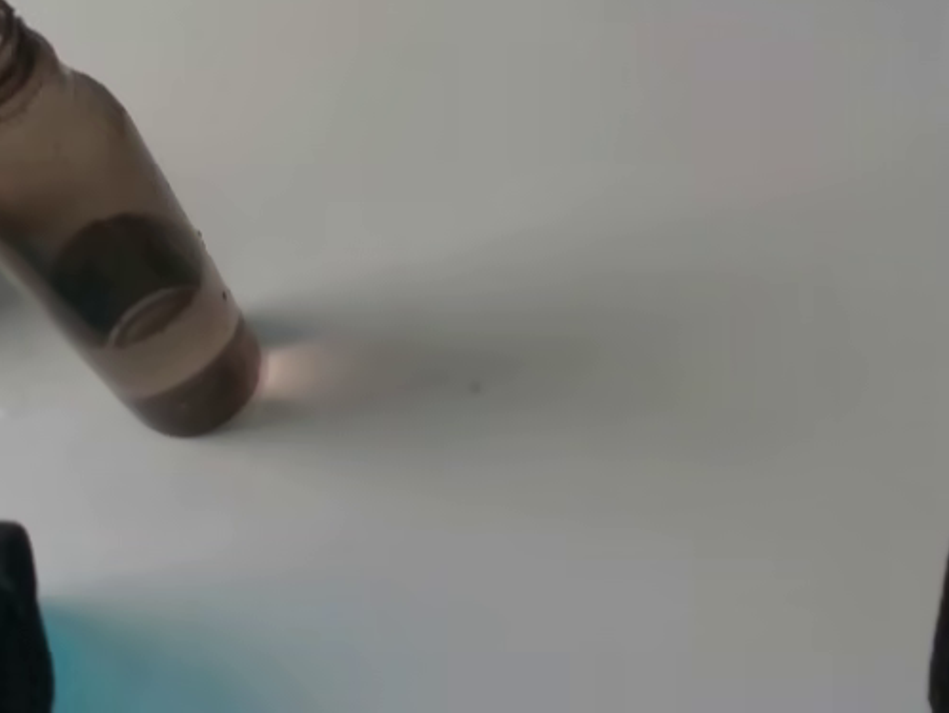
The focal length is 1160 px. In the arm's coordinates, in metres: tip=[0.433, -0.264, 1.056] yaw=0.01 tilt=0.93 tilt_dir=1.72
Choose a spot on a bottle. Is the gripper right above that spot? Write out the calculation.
Bottle: at (75, 218)
Going straight down, the gripper lands: below the image
Offset right in the image ≈ -0.153 m
Offset up in the image ≈ 0.170 m
Image right, in the arm's axes = (cos(yaw), sin(yaw)) = (cos(0.01), sin(0.01)) = (1.000, 0.010)
Image up, in the arm's axes = (-sin(yaw), cos(yaw)) = (-0.010, 1.000)
Move = offset right × image right + offset up × image up = -0.153 × (1.000, 0.010) + 0.170 × (-0.010, 1.000) = (-0.155, 0.168) m
New position = tip + move = (0.433, -0.264) + (-0.155, 0.168) = (0.278, -0.096) m
Length of the move = √((-0.155)² + 0.168²) = 0.229 m
Lined up (within 0.02 m)? 0.229 ≥ 0.02, so no
